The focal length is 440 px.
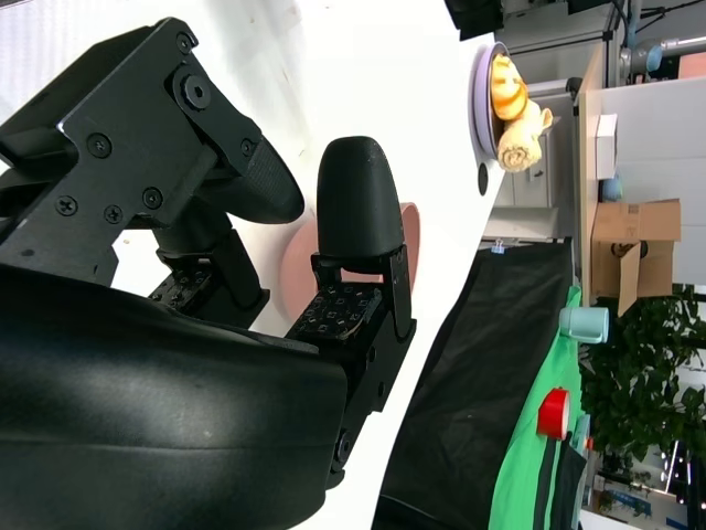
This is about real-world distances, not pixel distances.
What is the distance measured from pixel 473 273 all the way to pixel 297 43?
2.496 ft

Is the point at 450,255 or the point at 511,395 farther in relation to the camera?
the point at 511,395

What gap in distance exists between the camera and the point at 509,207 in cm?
185.0

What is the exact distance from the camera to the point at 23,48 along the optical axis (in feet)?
0.64

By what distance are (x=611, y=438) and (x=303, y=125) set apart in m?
3.66

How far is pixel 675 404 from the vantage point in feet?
10.37

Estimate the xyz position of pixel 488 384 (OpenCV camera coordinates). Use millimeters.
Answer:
(256, 226, 841)

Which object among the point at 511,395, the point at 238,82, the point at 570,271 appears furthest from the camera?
the point at 570,271

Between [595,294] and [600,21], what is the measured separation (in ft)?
3.84

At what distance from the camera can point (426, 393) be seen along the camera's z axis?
0.86 m

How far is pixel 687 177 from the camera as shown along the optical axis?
1791 millimetres

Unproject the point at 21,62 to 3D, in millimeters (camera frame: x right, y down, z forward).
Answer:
(-152, -94, 196)

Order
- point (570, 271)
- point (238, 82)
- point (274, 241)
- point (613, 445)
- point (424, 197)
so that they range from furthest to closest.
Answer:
point (613, 445)
point (570, 271)
point (424, 197)
point (274, 241)
point (238, 82)

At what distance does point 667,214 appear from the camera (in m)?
1.74

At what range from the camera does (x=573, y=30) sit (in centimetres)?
188.2

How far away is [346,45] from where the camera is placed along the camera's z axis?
0.42 m

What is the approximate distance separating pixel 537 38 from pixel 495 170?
1487 mm

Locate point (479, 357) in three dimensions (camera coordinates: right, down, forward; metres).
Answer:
(0.250, 0.181, 0.882)

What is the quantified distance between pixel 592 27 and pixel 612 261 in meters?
1.01

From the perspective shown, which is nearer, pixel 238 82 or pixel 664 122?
pixel 238 82

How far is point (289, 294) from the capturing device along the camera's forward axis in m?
0.36

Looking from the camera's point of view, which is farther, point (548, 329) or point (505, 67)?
point (548, 329)

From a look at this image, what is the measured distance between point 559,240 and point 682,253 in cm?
134.2
